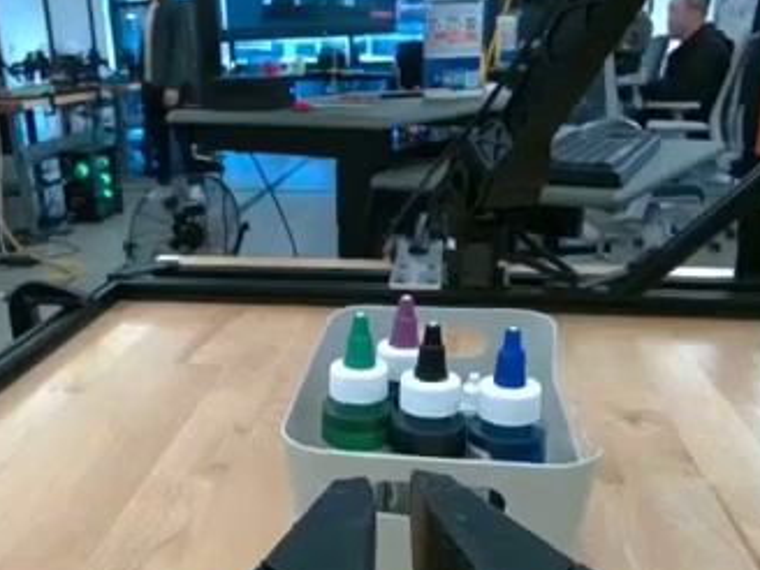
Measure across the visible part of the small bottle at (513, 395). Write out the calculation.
Actual size ≈ 2.6 cm
Opposite edges: (480, 395), (541, 395)
Size in the image = 541 − 480 = 61 px
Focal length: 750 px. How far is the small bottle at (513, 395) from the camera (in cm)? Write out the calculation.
Depth = focal length × actual size / size in the image = 750 × 2.6 / 61 = 32.0 cm
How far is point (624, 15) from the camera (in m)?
0.527
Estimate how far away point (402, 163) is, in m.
1.127
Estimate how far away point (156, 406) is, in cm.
55.6
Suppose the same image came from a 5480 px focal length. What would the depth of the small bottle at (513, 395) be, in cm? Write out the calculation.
Depth = focal length × actual size / size in the image = 5480 × 2.6 / 61 = 233.6 cm
